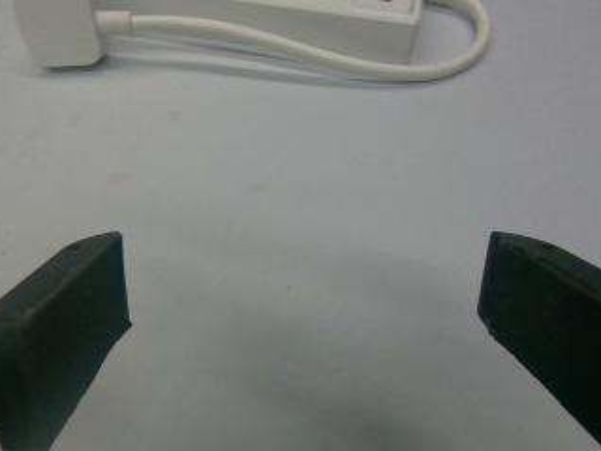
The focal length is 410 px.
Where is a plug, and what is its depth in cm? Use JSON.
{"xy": [59, 34], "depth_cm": 19.8}
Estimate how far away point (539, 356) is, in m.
0.078
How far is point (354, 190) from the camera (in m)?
0.171
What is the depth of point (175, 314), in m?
0.142
